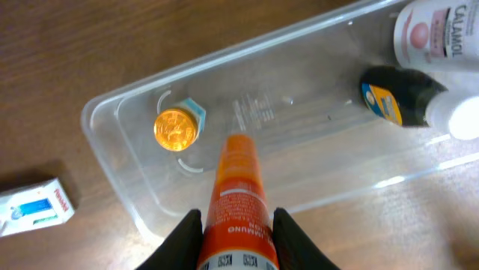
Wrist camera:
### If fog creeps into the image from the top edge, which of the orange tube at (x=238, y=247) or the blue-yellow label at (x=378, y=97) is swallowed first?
the blue-yellow label

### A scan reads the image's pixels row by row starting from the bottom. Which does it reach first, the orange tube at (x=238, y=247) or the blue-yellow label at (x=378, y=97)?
the orange tube

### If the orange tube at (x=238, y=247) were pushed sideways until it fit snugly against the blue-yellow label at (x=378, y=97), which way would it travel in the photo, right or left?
right

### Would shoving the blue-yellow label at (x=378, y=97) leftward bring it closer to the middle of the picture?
yes

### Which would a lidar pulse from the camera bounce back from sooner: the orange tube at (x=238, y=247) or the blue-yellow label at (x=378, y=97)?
the orange tube

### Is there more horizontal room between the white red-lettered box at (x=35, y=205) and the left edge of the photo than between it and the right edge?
no

